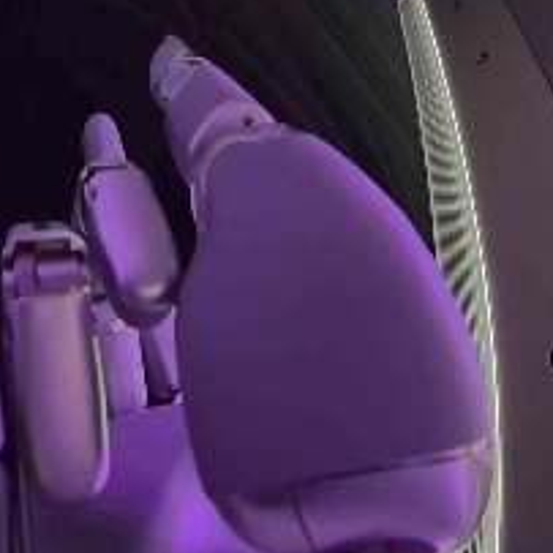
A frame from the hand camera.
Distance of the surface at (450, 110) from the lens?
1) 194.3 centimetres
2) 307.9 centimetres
1) 194.3 centimetres
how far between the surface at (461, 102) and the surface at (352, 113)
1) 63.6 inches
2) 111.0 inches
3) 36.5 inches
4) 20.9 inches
3) 36.5 inches
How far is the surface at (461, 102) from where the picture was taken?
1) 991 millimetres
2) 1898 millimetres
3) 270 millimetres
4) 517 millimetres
2) 1898 millimetres
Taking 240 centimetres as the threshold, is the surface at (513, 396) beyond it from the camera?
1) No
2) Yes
1) No
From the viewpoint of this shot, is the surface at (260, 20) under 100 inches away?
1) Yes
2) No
1) Yes
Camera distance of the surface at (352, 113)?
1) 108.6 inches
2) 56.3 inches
2) 56.3 inches
